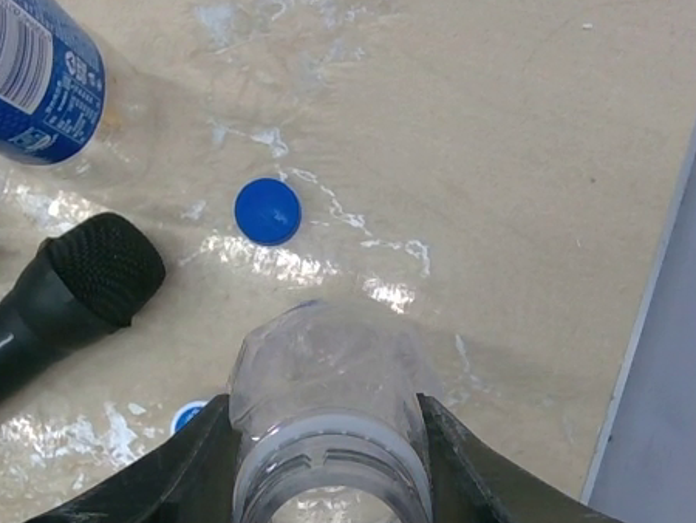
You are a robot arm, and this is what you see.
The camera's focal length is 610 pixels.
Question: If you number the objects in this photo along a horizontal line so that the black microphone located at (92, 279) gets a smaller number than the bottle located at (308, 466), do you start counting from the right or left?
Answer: Left

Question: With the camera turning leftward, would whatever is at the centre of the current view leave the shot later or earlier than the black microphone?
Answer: Earlier

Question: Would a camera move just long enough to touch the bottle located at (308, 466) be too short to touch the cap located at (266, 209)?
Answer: Yes

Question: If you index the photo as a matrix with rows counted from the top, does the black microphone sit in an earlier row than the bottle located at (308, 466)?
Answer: Yes

